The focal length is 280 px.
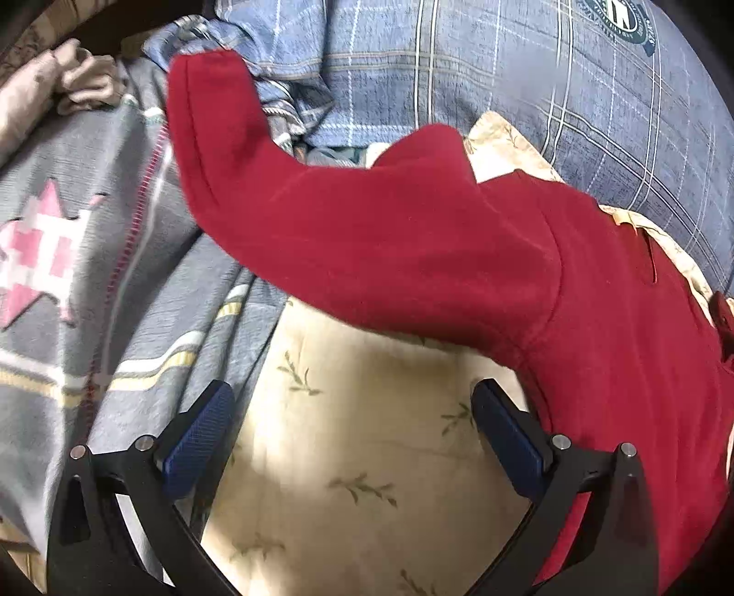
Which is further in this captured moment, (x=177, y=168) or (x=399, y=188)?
(x=177, y=168)

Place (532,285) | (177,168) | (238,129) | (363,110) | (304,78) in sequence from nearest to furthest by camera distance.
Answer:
(532,285), (177,168), (238,129), (304,78), (363,110)

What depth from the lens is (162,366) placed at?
0.11 m

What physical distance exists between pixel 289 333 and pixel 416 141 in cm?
12.3

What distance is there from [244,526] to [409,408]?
81mm

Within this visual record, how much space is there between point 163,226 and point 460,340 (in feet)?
0.60

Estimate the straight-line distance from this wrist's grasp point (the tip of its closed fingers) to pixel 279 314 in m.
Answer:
0.05

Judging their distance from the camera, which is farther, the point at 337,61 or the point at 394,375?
the point at 337,61

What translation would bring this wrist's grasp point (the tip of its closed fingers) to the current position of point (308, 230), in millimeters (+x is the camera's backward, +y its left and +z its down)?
(-2, 21, -68)

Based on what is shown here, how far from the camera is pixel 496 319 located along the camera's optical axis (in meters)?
0.10

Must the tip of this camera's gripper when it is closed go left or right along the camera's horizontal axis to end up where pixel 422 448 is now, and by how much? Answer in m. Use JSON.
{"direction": "right", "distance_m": 0.026}

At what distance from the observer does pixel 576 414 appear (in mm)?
83

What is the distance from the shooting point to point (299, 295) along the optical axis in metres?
0.13

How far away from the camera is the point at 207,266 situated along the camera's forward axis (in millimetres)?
149

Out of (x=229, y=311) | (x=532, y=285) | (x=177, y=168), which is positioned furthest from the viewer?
(x=177, y=168)

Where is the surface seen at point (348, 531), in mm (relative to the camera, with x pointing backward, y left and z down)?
(-75, 2, 81)

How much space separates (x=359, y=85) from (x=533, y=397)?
30.7 centimetres

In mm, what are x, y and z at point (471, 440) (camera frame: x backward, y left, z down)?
(-93, -46, 54)

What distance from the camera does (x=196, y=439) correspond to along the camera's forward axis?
0.07 metres

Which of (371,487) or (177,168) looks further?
(177,168)

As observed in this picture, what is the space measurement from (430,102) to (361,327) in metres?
0.25

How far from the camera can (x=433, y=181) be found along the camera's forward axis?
11.2 centimetres

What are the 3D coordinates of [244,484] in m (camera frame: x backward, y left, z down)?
(-0.086, 0.042, 0.071)

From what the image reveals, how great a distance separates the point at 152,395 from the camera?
9.8cm

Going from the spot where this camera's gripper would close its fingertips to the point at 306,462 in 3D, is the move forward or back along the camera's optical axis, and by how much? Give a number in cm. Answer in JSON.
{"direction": "back", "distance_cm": 3.9}

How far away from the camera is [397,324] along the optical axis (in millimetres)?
117
